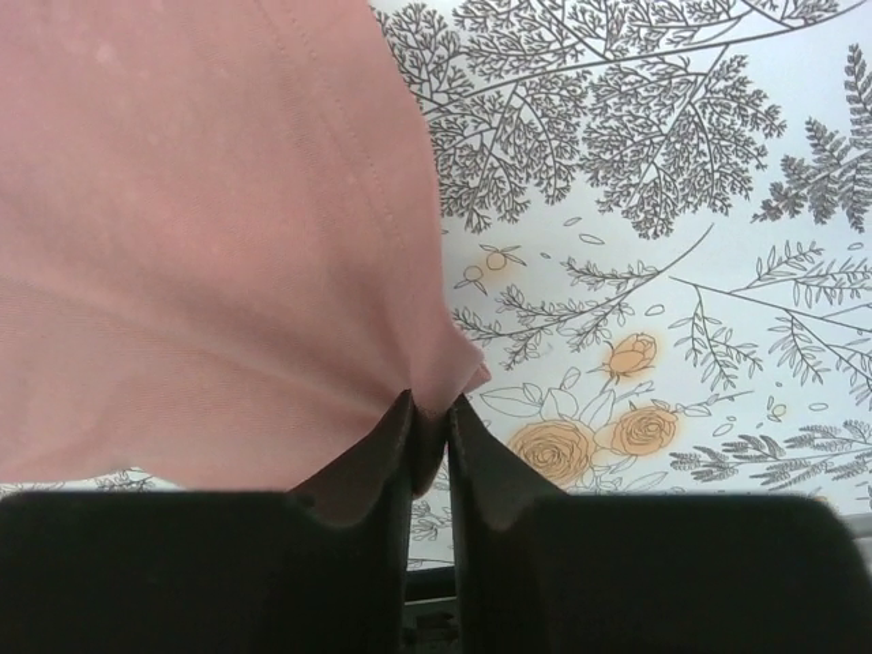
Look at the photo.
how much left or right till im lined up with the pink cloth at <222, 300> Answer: I'd say 2.7 in left.
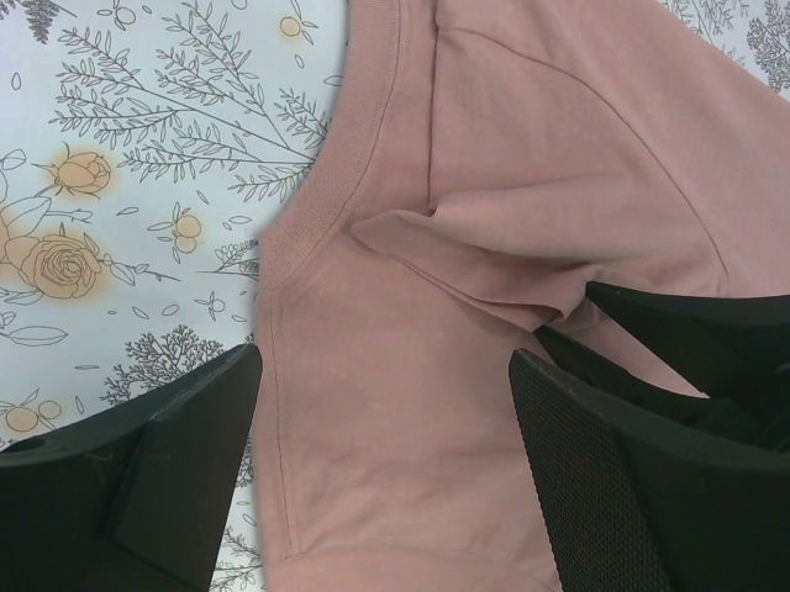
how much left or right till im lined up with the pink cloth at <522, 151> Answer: I'd say 2.8 in right.
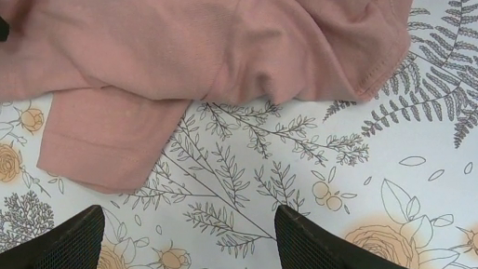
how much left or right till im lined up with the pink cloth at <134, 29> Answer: I'd say 1.3 in left.
